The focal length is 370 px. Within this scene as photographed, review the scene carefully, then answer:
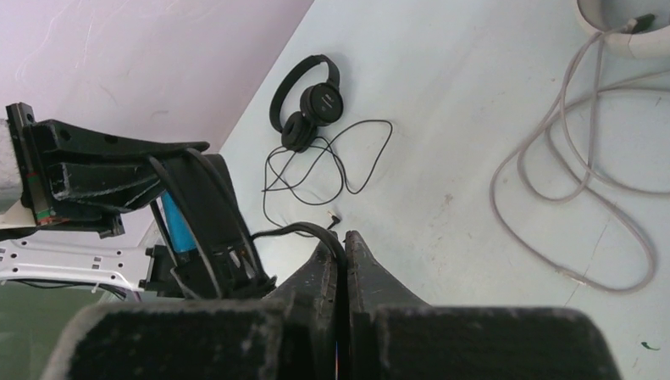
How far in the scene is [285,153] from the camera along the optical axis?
26.53 inches

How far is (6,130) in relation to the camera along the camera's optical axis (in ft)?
0.603

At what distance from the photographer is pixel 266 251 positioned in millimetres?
632

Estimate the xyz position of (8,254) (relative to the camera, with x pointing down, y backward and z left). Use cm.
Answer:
(8.3, -46.9, 41.5)

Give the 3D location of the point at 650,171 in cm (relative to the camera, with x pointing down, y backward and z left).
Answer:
(-1.8, -34.9, -31.4)

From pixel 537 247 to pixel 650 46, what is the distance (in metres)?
0.223

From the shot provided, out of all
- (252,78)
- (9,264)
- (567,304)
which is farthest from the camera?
(252,78)

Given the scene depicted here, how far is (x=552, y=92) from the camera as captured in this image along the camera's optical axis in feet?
1.401

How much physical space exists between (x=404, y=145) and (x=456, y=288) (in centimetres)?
21.3

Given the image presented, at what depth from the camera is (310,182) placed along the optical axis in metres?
0.616

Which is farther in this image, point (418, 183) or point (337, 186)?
point (337, 186)

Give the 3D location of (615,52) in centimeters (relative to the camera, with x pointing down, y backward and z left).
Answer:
(-14.4, -37.0, -29.3)

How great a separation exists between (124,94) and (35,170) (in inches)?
22.29

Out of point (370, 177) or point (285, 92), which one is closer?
point (370, 177)

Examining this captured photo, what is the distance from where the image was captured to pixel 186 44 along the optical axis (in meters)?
0.733

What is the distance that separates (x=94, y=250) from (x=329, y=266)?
1.757ft

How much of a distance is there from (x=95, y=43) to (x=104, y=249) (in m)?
0.374

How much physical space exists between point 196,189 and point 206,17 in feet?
1.972

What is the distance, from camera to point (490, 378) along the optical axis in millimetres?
29

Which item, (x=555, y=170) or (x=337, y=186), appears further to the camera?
(x=337, y=186)

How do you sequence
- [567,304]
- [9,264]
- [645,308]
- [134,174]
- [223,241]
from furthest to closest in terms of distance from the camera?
[9,264]
[567,304]
[645,308]
[134,174]
[223,241]

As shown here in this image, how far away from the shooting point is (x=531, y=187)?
1.343ft

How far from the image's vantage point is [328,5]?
729mm
